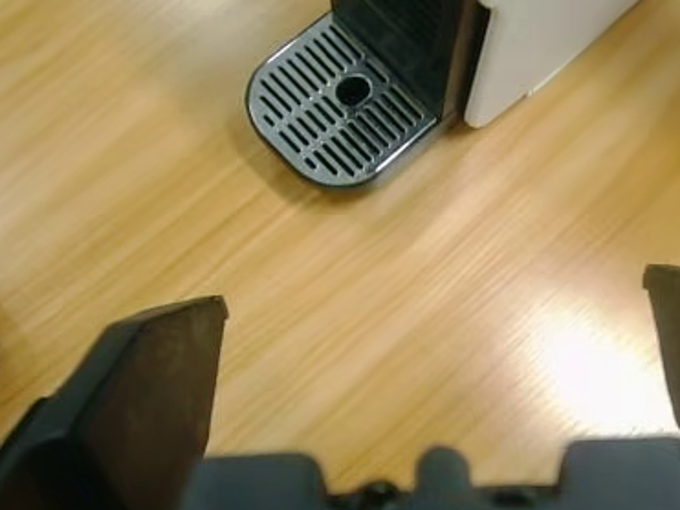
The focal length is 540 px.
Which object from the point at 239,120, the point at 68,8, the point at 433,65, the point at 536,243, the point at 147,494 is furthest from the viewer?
the point at 68,8

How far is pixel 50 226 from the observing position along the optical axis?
12.46 inches

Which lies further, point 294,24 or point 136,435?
point 294,24

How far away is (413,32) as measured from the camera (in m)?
0.266

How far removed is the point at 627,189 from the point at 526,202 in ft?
0.202

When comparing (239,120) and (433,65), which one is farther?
(239,120)

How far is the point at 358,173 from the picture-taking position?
29.1 cm

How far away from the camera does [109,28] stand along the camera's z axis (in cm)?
35.1

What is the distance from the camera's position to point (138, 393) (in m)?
0.091

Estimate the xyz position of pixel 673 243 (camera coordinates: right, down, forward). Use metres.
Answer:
(0.192, -0.009, 0.295)

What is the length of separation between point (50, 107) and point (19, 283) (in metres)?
0.099

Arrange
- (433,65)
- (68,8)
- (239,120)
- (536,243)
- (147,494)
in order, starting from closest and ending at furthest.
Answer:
1. (147,494)
2. (433,65)
3. (536,243)
4. (239,120)
5. (68,8)

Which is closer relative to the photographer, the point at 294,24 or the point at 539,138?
the point at 539,138

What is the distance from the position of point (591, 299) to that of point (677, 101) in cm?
13.9

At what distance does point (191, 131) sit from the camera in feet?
1.082

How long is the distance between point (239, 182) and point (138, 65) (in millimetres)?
89

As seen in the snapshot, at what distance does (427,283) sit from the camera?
0.296 metres

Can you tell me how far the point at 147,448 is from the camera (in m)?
0.090

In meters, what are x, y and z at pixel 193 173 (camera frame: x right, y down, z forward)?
(-0.078, -0.043, 0.322)

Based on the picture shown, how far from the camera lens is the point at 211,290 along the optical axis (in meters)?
0.301

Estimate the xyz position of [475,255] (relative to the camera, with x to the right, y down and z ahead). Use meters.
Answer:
(0.075, 0.000, 0.300)

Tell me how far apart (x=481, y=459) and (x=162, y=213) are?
21.4 centimetres

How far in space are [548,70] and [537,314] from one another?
0.468 ft
